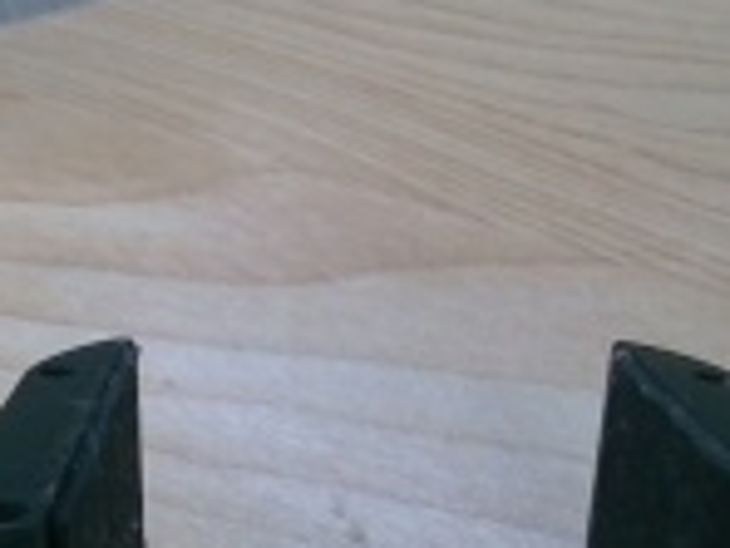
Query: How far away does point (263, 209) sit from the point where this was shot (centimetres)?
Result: Looks like 17.1cm.
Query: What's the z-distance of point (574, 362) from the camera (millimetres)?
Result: 149mm, roughly.
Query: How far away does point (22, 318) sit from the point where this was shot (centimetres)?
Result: Roughly 16.1cm.
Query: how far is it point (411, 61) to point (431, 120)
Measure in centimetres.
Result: Straight line: 1.5cm.
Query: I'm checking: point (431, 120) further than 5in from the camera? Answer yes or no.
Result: yes
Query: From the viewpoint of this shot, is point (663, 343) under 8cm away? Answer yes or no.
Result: no
